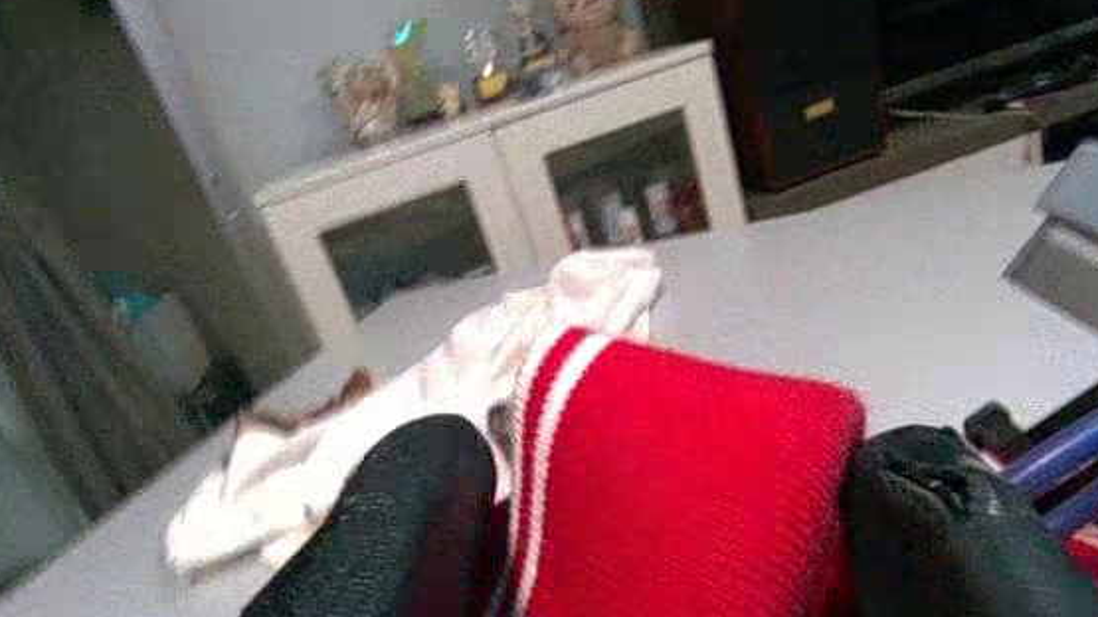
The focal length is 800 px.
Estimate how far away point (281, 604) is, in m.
0.07
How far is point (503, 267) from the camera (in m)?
1.20
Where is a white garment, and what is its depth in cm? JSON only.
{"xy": [275, 491], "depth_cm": 59.0}
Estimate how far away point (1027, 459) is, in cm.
10.7
